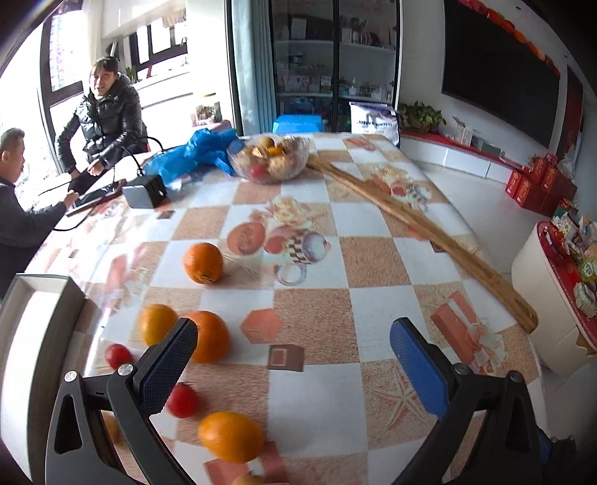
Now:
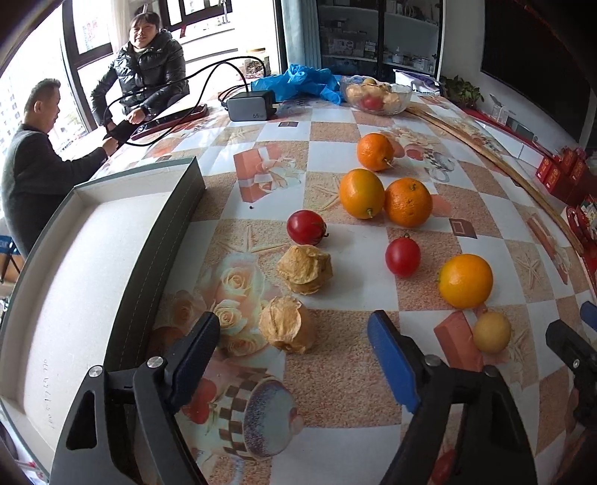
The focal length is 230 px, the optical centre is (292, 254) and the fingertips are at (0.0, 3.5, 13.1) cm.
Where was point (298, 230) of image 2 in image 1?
[112, 363]
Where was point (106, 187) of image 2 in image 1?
[32, 281]
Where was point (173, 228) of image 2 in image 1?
[57, 341]
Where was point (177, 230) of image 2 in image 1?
[60, 343]
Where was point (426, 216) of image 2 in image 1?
[224, 350]
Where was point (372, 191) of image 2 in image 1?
[158, 326]
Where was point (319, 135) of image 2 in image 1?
[182, 230]
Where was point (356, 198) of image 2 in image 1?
[146, 332]
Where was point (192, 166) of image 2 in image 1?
[68, 284]
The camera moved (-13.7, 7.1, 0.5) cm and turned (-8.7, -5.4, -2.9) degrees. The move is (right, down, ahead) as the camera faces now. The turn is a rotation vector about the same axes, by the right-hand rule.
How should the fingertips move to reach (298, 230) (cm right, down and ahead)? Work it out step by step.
Same point in image 1: (112, 363)
Lens distortion: too large to triangulate
Depth: about 14.0 cm
Right of the camera = (x - centre x) * depth / focal length = (298 - 292) * 14.0 / 230 = 0.4 cm
Down from the camera = (y - centre y) * depth / focal length = (230 - 254) * 14.0 / 230 = -1.5 cm
From the fingertips = (right, down, depth) - fingertips = (0.4, -1.5, 14.0) - (0.0, 3.5, 13.1) = (0.4, -5.0, 0.9) cm
Between the fingers? no
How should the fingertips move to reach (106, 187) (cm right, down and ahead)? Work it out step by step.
Same point in image 1: (32, 281)
Lens distortion: too large to triangulate
Depth: about 19.6 cm
Right of the camera: about -22.1 cm
Down from the camera: about -8.0 cm
From the fingertips = (right, down, depth) - fingertips = (-22.1, -8.0, 19.6) - (0.0, 3.5, 13.1) = (-22.1, -11.5, 6.5) cm
Between the fingers? no
